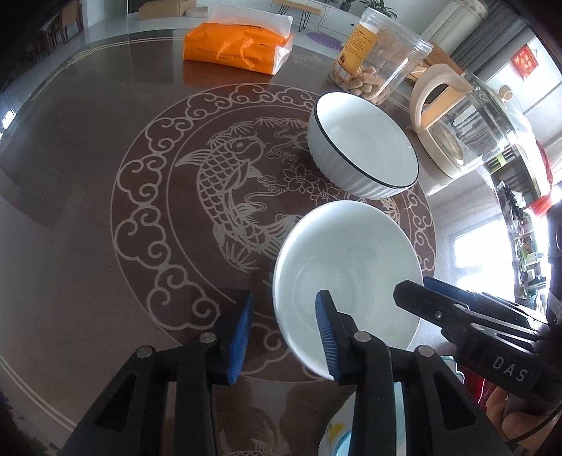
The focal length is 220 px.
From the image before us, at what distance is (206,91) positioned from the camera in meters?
0.199

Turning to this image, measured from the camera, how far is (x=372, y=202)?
21.5 centimetres

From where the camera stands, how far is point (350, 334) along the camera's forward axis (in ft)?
0.261

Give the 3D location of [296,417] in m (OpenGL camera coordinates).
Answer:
(0.010, -0.145, -0.134)

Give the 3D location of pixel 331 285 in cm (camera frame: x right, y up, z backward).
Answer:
(3.6, -3.4, -16.2)

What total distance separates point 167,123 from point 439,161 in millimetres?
409

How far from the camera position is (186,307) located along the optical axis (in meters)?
0.139

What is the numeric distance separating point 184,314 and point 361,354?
0.121 meters

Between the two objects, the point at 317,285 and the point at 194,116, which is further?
the point at 194,116

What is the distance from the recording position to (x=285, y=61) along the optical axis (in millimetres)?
254

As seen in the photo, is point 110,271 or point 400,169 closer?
point 110,271

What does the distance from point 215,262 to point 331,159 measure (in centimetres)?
11.5

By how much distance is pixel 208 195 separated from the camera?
16.6 centimetres

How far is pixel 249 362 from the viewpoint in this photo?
5.49 inches

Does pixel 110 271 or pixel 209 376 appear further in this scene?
pixel 110 271

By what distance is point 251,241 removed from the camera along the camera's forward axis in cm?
16.7

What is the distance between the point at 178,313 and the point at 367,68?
374 millimetres

